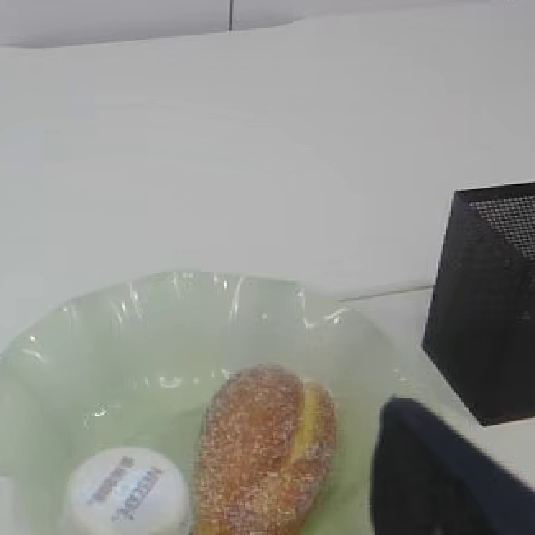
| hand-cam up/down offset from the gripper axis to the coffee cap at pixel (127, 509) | down: 6 cm |
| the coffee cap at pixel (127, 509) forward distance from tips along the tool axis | 6 cm |
